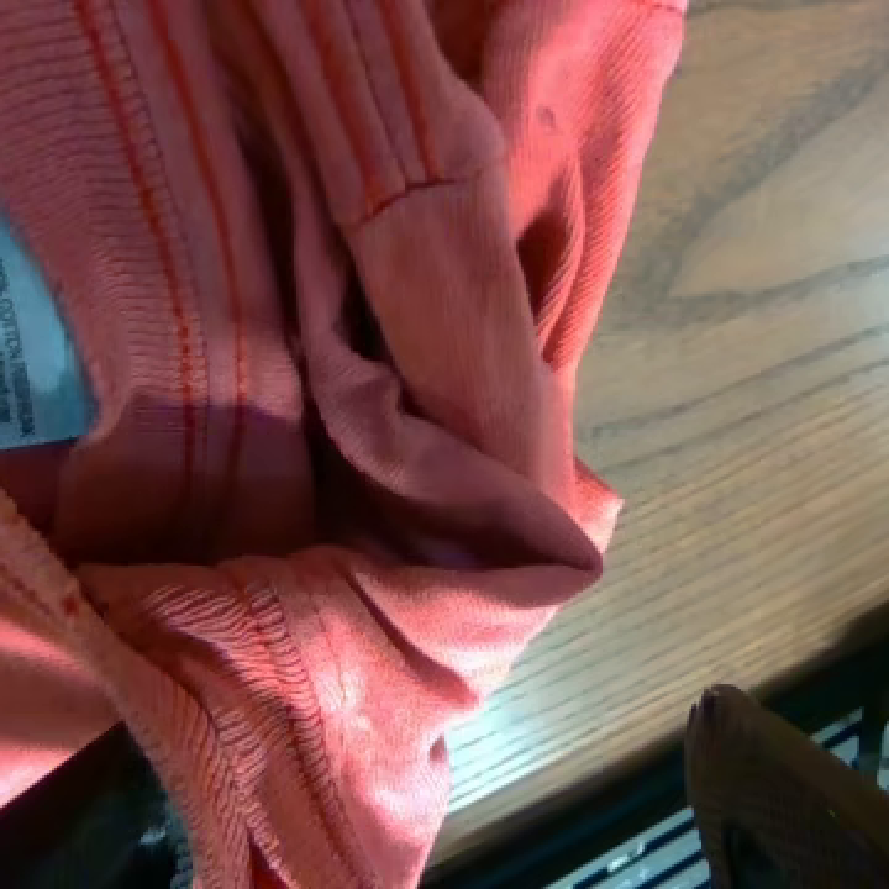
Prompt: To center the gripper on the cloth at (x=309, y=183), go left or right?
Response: Hmm, left.

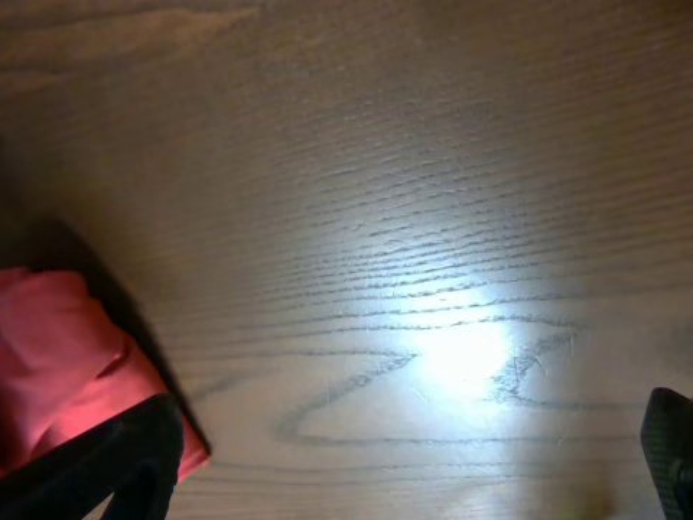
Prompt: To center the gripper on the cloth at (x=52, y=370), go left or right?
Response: Hmm, left.

